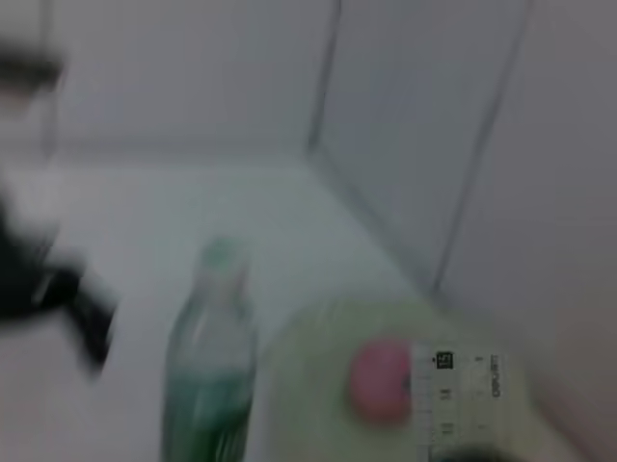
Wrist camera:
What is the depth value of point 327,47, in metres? 0.90 metres
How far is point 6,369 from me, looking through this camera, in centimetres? 48 centimetres
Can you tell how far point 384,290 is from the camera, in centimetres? 64 centimetres
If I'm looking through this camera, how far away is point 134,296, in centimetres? 58 centimetres
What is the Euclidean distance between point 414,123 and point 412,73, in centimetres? 6 centimetres
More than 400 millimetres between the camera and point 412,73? yes
